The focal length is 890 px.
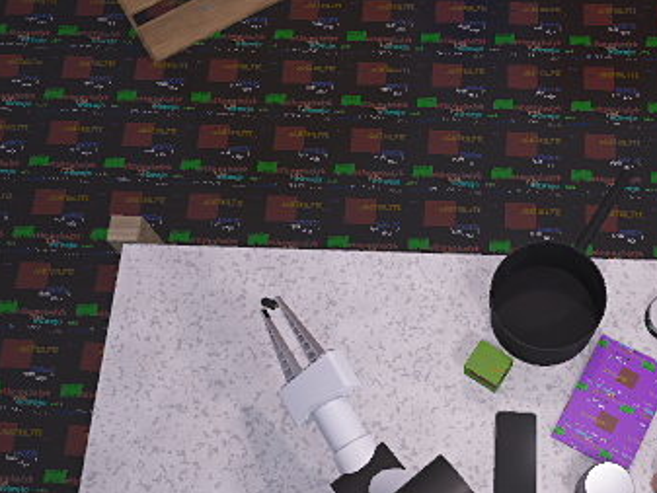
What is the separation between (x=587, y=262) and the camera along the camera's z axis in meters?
1.506

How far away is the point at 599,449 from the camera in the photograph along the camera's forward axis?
4.822 feet

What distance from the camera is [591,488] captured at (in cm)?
134.9

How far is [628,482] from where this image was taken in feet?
4.407

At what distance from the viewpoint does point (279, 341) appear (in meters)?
1.418

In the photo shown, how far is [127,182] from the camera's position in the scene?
290.9cm

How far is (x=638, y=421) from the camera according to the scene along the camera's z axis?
58.13 inches

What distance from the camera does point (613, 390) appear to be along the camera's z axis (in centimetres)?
150.3
